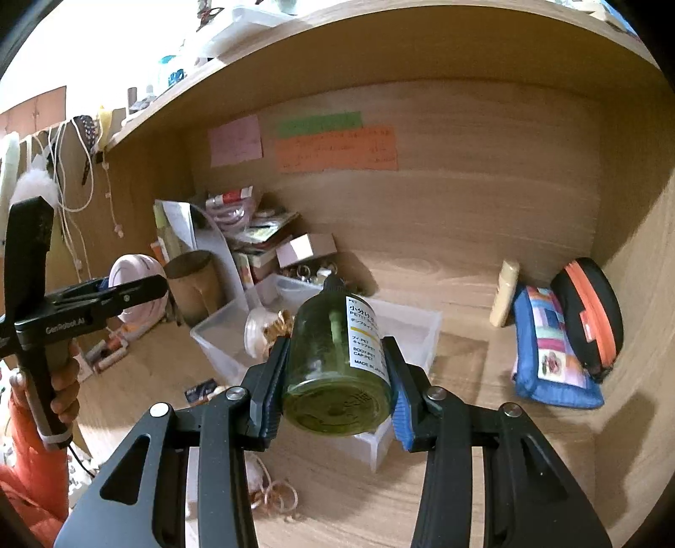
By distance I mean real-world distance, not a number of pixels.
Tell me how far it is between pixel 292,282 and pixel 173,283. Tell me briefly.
Roughly 0.198m.
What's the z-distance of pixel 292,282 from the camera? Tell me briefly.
Approximately 0.372m.
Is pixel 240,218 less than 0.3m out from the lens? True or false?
false
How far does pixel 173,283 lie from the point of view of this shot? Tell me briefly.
0.359m.
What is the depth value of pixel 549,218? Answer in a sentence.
The camera is 0.262m from pixel 549,218.
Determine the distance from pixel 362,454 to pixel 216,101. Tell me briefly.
Approximately 0.426m.
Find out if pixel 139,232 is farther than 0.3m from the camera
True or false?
true
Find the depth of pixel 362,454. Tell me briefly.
Roughly 0.189m from the viewpoint.
